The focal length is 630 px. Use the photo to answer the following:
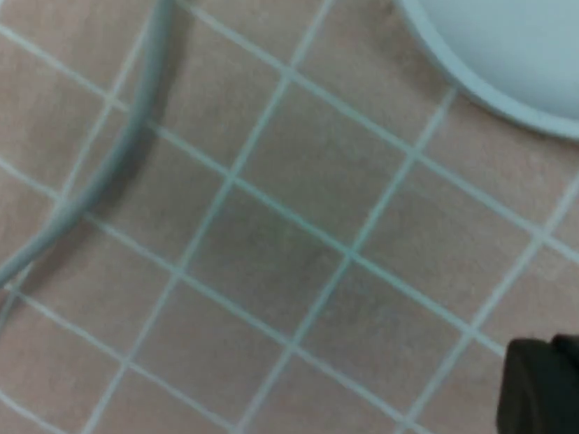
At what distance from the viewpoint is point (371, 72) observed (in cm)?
20.1

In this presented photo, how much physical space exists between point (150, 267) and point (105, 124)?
52 mm

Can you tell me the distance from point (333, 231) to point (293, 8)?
7.3cm

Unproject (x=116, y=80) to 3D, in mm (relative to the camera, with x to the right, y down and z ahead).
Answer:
(-57, -45, 210)

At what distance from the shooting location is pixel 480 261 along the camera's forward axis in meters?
0.212

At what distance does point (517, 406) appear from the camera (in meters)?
0.108

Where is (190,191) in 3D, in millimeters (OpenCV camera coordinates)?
(-34, -9, 217)

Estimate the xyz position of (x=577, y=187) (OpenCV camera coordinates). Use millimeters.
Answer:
(92, -9, 203)

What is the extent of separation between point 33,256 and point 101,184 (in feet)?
0.125

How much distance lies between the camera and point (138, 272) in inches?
8.93

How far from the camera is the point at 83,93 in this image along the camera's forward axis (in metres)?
0.213

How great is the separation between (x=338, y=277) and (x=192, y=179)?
60 millimetres

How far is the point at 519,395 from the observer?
0.106 metres

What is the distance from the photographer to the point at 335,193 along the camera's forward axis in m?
0.211

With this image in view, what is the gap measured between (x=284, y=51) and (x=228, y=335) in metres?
0.102

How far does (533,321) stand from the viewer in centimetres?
21.4

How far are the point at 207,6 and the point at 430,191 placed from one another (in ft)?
0.306

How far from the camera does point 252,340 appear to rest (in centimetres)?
22.8
